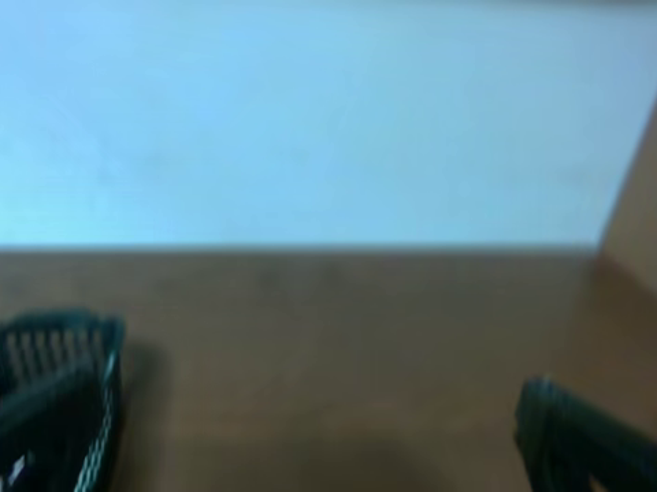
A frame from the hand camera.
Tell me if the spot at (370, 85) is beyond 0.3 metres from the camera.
Yes.
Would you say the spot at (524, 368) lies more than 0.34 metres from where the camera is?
Yes.
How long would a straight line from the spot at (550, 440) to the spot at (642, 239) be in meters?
0.735 metres.
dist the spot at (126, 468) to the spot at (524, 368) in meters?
0.405 metres.
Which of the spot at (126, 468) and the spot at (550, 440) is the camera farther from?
The spot at (126, 468).
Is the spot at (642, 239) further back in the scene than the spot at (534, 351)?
Yes.
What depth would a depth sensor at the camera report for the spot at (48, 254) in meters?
0.625 metres.
